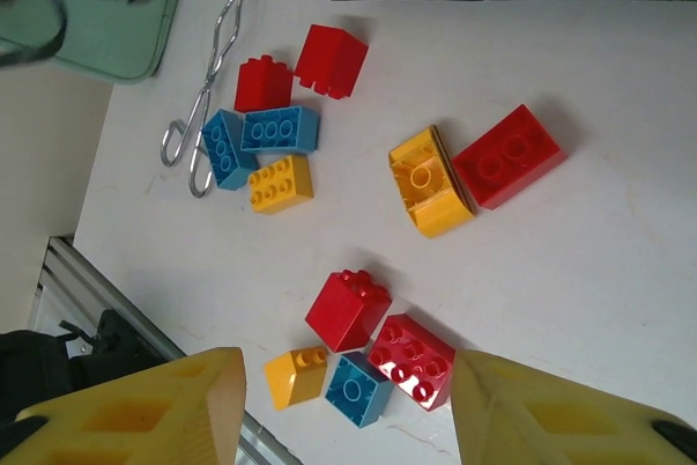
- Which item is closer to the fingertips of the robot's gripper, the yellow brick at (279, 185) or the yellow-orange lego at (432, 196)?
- the yellow-orange lego
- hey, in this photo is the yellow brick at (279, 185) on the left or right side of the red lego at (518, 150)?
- left
